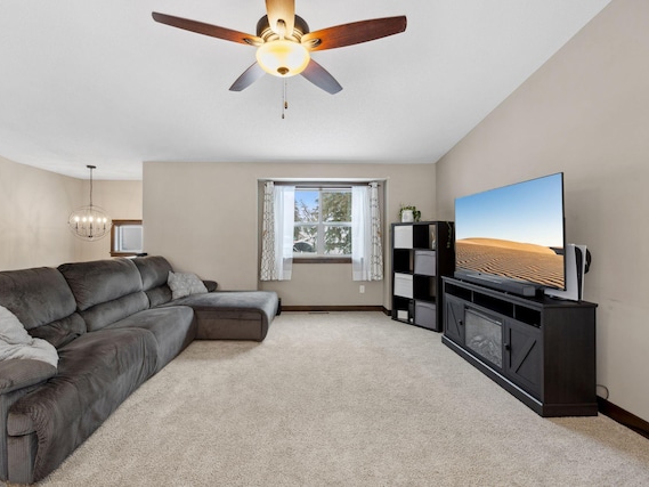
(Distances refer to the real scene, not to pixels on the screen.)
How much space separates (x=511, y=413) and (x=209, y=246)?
167 inches

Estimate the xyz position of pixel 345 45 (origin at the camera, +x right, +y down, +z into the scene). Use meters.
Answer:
(0.11, -1.10, 1.74)

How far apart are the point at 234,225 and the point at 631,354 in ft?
14.8

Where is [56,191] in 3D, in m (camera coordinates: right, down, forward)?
(-5.19, -1.02, 5.83)

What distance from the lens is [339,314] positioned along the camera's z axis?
16.7ft

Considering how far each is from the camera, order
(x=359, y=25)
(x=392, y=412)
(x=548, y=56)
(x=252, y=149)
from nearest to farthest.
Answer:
(x=359, y=25) → (x=392, y=412) → (x=548, y=56) → (x=252, y=149)

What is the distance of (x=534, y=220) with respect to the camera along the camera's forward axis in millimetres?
2431

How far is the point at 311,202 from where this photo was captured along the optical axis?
213 inches

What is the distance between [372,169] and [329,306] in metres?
2.36

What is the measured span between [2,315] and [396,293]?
13.8 feet

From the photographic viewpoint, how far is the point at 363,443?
6.01 feet

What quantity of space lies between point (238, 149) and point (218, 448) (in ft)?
12.0

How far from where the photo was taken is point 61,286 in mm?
2534

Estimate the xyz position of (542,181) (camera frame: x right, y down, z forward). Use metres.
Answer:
(1.59, -0.45, 2.36)

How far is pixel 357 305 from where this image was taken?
5307mm

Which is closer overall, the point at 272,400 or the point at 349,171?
the point at 272,400

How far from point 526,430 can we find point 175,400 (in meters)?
2.37

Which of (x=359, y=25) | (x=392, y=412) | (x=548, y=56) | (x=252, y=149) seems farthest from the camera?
(x=252, y=149)

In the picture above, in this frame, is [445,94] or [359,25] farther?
[445,94]

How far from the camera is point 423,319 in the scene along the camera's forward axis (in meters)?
4.32

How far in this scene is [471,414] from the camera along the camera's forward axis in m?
2.17

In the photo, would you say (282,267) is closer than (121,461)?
No

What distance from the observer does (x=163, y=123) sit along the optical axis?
3514 millimetres
